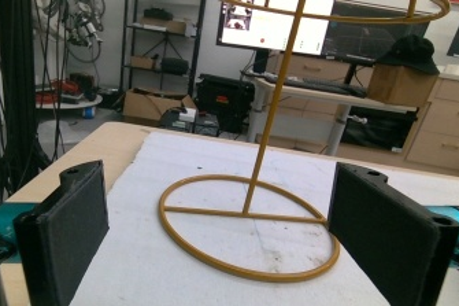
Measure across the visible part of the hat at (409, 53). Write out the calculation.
Real span ~ 14.2 cm
Edges: (407, 65), (413, 37)
Span in the image = sqrt((413 - 407)**2 + (65 - 37)**2) = 29 px
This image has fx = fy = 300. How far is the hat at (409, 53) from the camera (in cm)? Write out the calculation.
Depth = focal length * real span / span in the image = 300 * 14.2 / 29 = 146.9 cm
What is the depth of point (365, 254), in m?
0.085
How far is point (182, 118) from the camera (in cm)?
173.7
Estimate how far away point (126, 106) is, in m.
2.714
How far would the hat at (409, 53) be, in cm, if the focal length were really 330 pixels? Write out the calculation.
Depth = focal length * real span / span in the image = 330 * 14.2 / 29 = 161.6 cm
